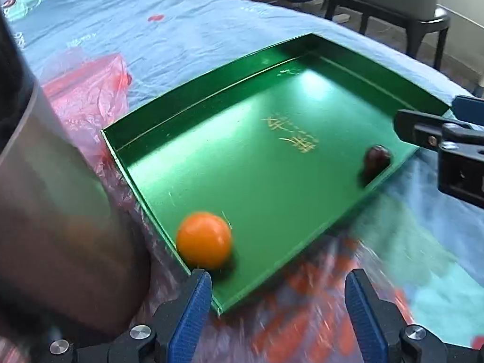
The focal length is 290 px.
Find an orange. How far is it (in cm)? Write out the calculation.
Pixel: (204, 240)
Edges: (176, 236), (233, 245)
Size in the image = √((233 - 176)² + (245 - 236)²) = 58 px
Actual size ≈ 3.9 cm
Depth = focal length · actual size / size in the image = 290 · 3.9 / 58 = 19.5 cm
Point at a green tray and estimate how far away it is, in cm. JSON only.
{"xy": [199, 109], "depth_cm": 30.2}
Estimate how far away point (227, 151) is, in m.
0.266
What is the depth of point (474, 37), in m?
1.061
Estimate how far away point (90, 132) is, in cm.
25.0
